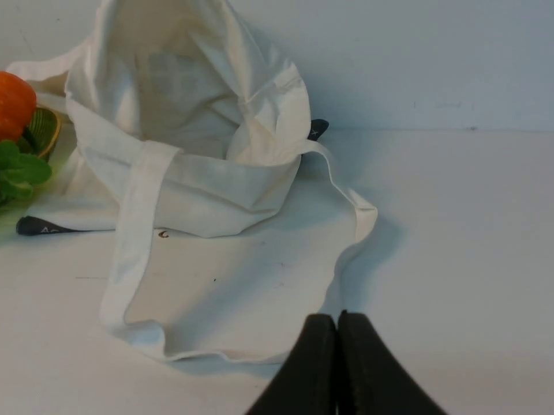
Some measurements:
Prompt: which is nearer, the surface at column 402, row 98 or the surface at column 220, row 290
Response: The surface at column 402, row 98 and the surface at column 220, row 290 differ in depth, and the closer of them is the surface at column 220, row 290.

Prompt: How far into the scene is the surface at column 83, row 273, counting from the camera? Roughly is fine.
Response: The distance between the lens and the surface at column 83, row 273 is 391 millimetres.

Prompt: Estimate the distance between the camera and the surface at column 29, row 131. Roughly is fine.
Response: The surface at column 29, row 131 lies at roughly 500 millimetres from the camera.

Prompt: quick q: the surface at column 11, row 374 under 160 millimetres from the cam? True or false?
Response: False.

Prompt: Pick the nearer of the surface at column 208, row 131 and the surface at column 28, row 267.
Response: Of the surface at column 208, row 131 and the surface at column 28, row 267, the lower depth value goes to the surface at column 28, row 267.

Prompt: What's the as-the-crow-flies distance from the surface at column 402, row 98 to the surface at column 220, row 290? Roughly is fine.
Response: The direct distance between the surface at column 402, row 98 and the surface at column 220, row 290 works out to 287 millimetres.

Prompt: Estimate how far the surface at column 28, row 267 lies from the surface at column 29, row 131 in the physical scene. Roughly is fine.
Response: Between the surface at column 29, row 131 and the surface at column 28, row 267, the distance is 155 millimetres.

